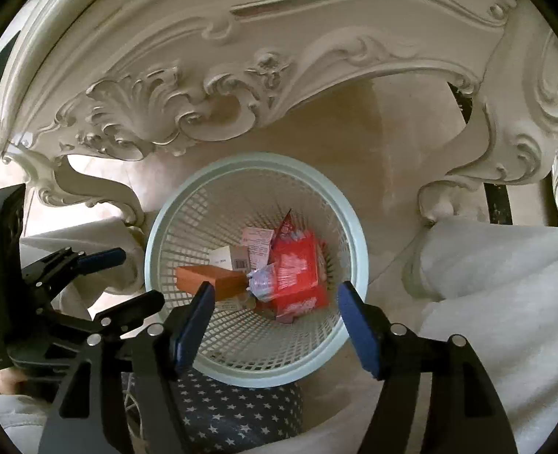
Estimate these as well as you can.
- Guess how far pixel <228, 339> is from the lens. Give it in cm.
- Roughly 26.7 cm from the viewpoint.
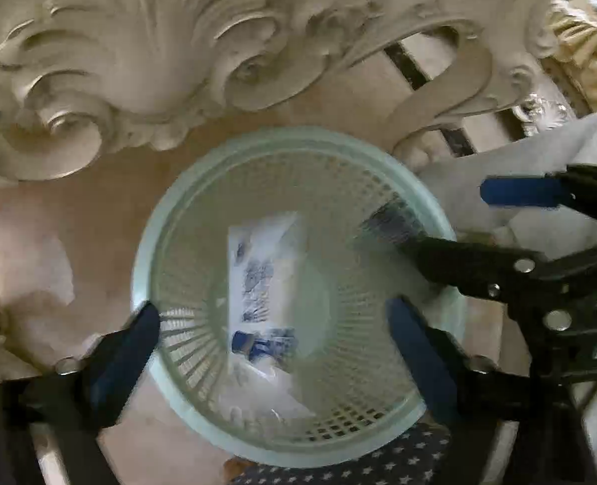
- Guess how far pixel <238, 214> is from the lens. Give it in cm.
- Roughly 28.7 cm from the viewpoint.
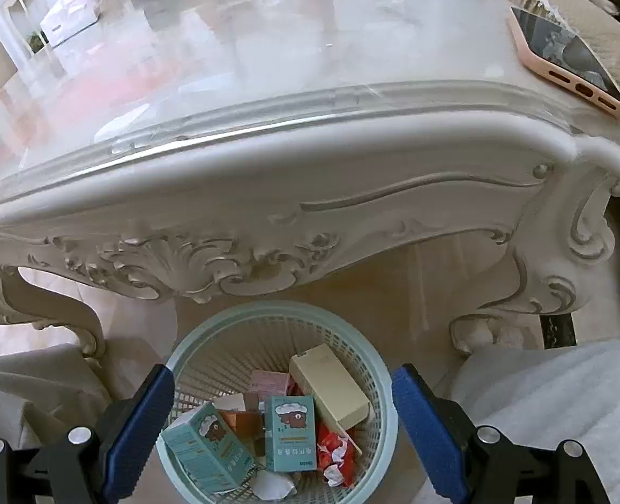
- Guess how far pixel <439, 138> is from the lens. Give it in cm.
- Roughly 13.3 cm from the viewpoint.
